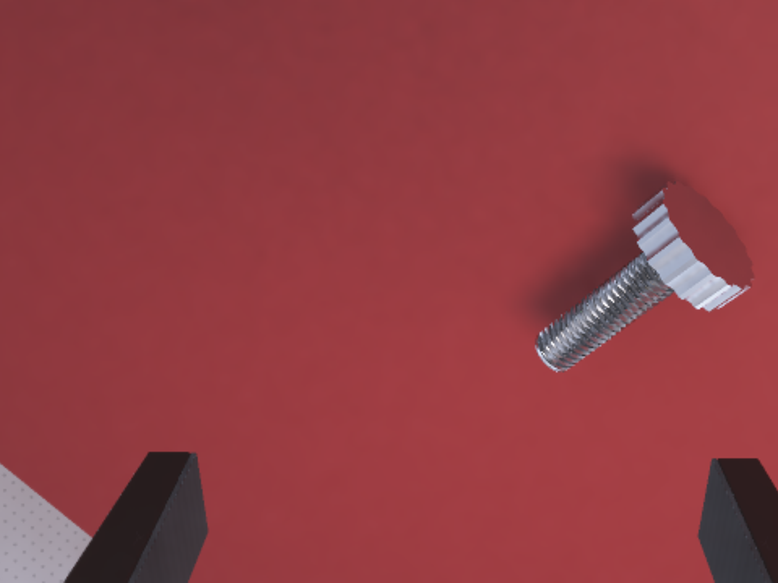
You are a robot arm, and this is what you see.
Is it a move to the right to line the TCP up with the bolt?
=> Yes
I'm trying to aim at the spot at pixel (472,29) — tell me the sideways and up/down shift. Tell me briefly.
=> Translate 0.4 cm to the right and 6.0 cm up.
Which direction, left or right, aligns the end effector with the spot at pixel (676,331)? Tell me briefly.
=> Going by the photo, right.
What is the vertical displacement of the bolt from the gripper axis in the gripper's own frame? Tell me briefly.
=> It's 0.7 cm up.
